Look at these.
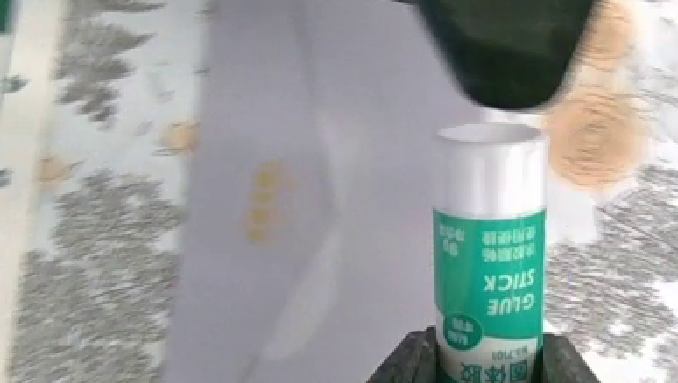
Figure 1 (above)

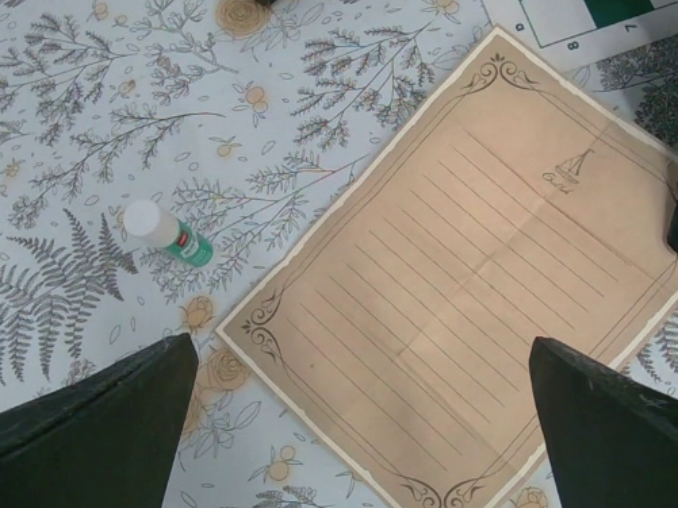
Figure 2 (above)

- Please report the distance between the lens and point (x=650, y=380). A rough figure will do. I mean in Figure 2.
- 0.30 m.
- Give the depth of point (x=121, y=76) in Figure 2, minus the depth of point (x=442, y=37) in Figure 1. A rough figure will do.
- 0.33 m.
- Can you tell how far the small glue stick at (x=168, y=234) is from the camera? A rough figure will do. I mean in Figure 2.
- 0.30 m.
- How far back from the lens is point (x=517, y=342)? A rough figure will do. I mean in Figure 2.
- 0.32 m.
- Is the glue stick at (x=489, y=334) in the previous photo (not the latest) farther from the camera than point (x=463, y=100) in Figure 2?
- No.
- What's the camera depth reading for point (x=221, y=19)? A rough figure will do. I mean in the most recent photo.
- 0.41 m.
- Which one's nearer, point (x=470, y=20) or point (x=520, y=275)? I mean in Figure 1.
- Point (x=470, y=20).
